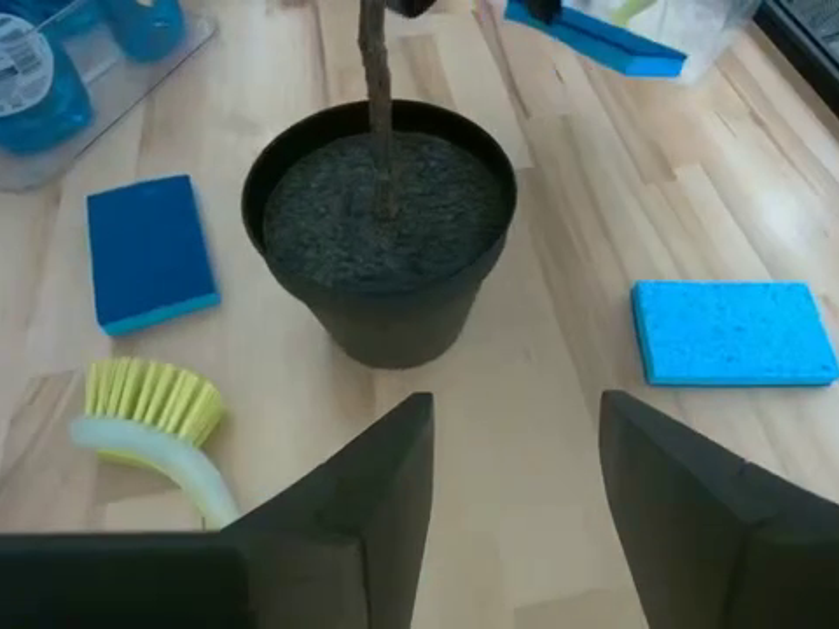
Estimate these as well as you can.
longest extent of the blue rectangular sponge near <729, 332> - 105 mm
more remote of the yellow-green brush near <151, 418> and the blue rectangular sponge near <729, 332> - The blue rectangular sponge
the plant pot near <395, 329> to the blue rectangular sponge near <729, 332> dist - 188 mm
